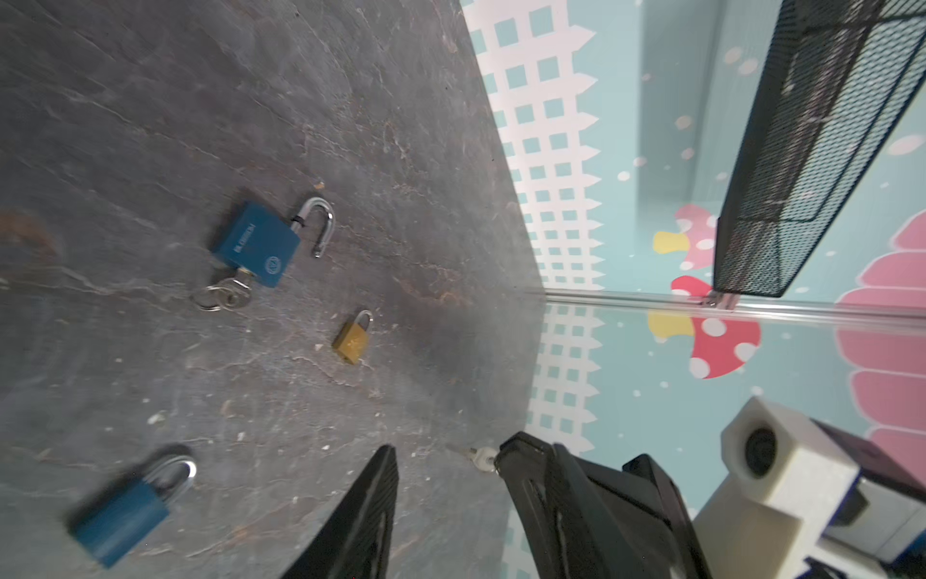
Horizontally in the image, the blue-bodied padlock near column 120, row 523 is, relative to the small brass padlock near column 352, row 340, to the left.
toward the small brass padlock near column 352, row 340, the camera-relative depth direction for the blue-bodied padlock near column 120, row 523: farther
The vertical direction in the picture that takes the blue-bodied padlock near column 120, row 523 to the small brass padlock near column 352, row 340 is up.
